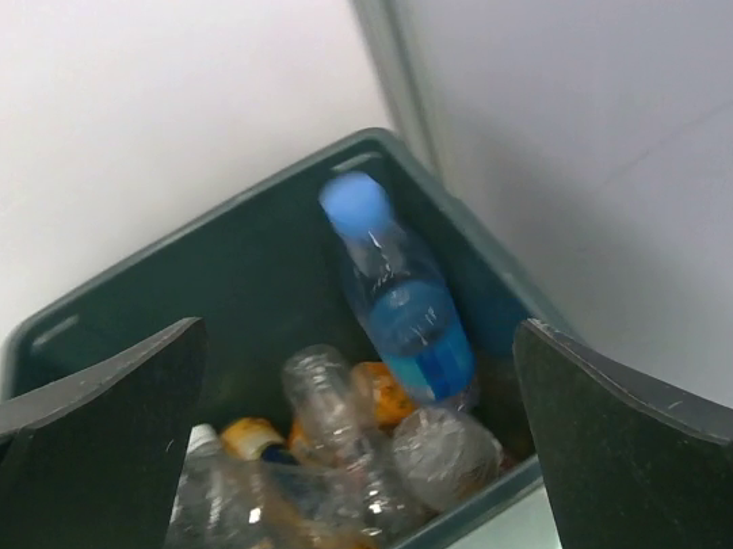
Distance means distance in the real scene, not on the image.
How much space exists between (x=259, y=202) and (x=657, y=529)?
0.348 meters

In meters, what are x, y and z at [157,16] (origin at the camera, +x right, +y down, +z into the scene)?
(-0.132, -0.163, 0.331)

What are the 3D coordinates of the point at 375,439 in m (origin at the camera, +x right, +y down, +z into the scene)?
(0.008, 0.145, 0.465)

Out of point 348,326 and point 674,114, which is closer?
point 674,114

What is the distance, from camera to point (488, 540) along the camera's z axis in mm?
240

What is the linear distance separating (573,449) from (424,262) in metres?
0.257

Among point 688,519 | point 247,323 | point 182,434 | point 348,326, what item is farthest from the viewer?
point 348,326

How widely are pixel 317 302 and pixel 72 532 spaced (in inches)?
15.39

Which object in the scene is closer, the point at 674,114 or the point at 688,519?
the point at 688,519

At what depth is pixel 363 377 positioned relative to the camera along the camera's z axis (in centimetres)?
51.3

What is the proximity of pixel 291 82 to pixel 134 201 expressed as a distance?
149mm

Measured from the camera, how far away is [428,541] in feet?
0.711

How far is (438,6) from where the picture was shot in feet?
1.098

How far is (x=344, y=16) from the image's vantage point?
0.382 metres

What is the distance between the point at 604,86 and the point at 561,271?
168 millimetres

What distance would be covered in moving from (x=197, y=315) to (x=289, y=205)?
12.0cm

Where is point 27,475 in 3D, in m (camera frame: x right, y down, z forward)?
(-0.046, 0.027, 0.072)

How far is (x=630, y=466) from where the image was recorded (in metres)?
0.086

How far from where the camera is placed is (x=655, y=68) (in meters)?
0.215

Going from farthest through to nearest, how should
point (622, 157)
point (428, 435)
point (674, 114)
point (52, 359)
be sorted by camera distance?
point (52, 359)
point (428, 435)
point (622, 157)
point (674, 114)

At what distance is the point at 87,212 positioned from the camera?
38.6 centimetres

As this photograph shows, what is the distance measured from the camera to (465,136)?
408 millimetres

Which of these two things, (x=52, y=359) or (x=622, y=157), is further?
(x=52, y=359)
